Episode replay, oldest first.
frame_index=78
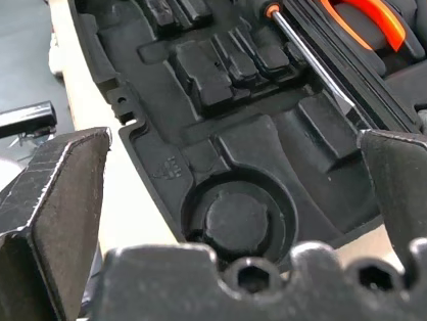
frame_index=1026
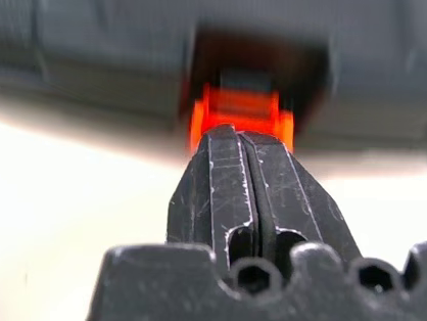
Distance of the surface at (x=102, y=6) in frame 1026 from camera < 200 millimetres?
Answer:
Yes
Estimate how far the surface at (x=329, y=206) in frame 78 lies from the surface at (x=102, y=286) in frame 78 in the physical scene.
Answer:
Approx. 184 millimetres
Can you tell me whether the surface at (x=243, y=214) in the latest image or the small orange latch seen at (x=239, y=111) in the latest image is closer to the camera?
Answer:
The surface at (x=243, y=214) in the latest image
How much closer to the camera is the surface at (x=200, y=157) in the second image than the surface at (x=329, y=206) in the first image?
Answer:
140 millimetres
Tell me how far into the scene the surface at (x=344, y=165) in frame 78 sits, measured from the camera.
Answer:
Approx. 233 millimetres
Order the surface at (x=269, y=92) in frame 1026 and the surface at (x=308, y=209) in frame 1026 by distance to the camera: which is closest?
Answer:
The surface at (x=308, y=209) in frame 1026
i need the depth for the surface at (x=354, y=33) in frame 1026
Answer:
Approx. 104 millimetres
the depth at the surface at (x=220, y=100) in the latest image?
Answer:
Approx. 102 millimetres
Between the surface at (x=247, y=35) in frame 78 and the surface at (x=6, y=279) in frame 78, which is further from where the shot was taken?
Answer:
The surface at (x=247, y=35) in frame 78
